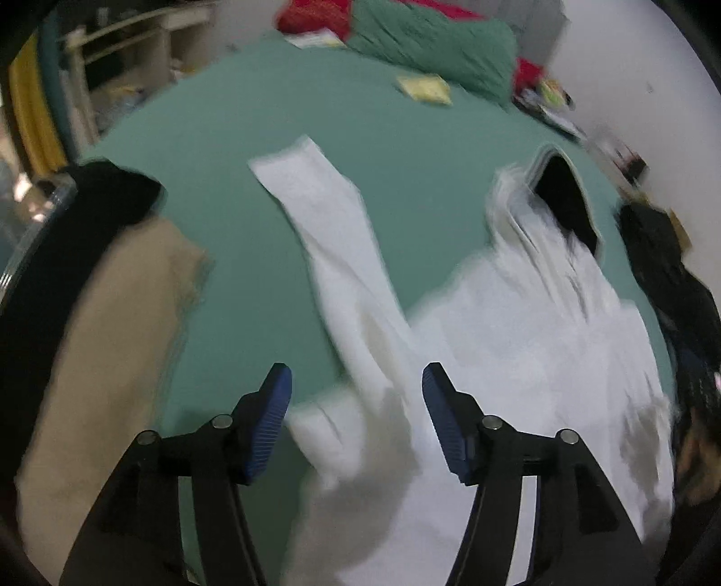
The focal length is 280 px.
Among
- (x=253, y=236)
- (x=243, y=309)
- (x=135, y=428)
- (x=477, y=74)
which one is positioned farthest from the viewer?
(x=477, y=74)

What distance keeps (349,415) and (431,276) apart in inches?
5.51

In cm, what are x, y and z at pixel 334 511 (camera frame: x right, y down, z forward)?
(-1.3, 12.4, 12.6)

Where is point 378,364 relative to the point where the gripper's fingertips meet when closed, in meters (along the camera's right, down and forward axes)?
(0.014, 0.009, 0.043)

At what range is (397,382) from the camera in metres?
0.171

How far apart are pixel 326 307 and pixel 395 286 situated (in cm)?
6.6

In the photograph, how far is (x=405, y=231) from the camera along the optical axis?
0.851ft

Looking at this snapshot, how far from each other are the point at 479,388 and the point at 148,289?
0.232m

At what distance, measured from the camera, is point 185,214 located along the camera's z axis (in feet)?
0.712

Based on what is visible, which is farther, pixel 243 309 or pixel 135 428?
pixel 243 309

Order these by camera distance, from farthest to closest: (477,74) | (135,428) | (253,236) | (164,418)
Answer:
1. (477,74)
2. (253,236)
3. (164,418)
4. (135,428)

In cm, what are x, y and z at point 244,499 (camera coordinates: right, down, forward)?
(-6.6, 12.0, 12.3)

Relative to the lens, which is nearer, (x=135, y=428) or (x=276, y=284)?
(x=135, y=428)

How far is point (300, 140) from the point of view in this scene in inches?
12.14

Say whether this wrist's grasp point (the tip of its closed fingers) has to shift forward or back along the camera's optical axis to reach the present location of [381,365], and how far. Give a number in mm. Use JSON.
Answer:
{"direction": "forward", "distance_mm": 43}

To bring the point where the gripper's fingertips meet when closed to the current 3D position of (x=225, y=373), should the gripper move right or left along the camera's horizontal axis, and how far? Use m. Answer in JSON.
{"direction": "left", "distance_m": 0.084}

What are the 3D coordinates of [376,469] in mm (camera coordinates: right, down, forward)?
(12, 102, 141)

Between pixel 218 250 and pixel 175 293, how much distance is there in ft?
0.208

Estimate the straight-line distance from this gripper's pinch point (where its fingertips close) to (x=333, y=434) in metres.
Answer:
0.049

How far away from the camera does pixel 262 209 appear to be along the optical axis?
9.34 inches

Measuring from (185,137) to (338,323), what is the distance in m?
0.336

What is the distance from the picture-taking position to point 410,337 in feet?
0.628

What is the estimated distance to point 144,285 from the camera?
0.436 feet

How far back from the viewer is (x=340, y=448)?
14.3 cm

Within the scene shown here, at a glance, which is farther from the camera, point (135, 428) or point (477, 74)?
point (477, 74)

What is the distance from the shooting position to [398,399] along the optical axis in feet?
0.545

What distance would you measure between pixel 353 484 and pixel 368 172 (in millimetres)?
298
